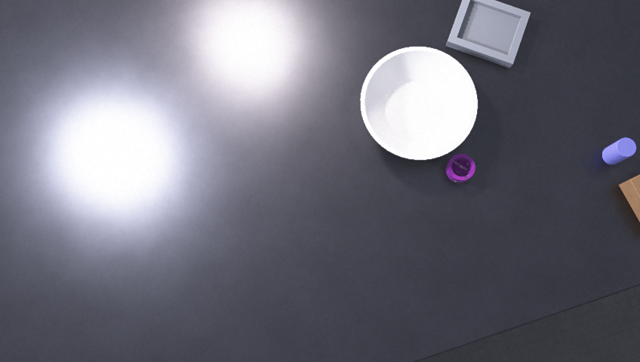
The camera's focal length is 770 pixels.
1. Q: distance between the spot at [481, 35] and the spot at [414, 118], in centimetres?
Around 13 cm.
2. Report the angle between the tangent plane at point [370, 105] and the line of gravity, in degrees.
Around 35 degrees.
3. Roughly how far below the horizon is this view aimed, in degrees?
Around 80 degrees.
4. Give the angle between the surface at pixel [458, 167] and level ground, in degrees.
Around 0 degrees.
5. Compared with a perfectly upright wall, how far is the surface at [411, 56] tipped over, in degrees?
Around 29 degrees.
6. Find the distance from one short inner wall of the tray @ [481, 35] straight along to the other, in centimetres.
Around 7 cm.
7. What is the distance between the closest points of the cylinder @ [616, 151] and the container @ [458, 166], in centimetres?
Around 16 cm.
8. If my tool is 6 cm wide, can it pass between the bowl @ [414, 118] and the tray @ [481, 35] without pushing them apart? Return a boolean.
False
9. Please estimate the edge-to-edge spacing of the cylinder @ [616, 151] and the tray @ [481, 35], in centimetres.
Around 15 cm.
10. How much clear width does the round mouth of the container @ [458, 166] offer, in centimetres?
Around 2 cm.
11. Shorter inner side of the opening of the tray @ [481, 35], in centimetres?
Around 5 cm.
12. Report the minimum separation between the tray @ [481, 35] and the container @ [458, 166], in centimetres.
Around 13 cm.
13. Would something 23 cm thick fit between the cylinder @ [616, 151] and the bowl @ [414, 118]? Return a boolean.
False
